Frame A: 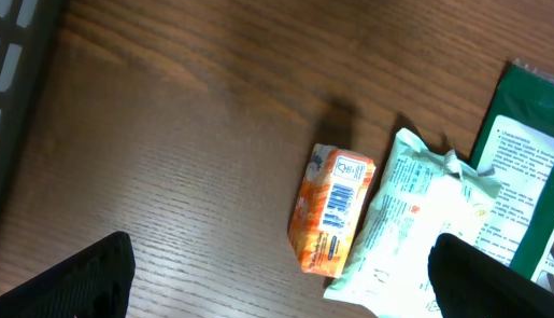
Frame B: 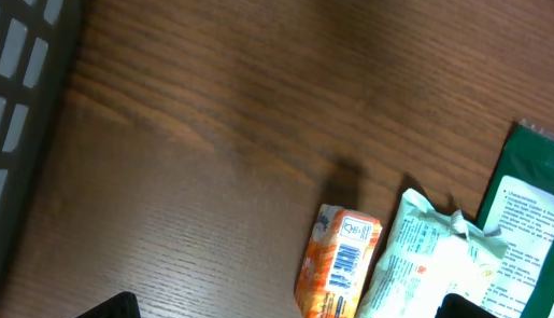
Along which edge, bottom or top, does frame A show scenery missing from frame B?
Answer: bottom
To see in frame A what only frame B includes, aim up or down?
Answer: up
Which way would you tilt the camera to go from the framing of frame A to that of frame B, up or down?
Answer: up
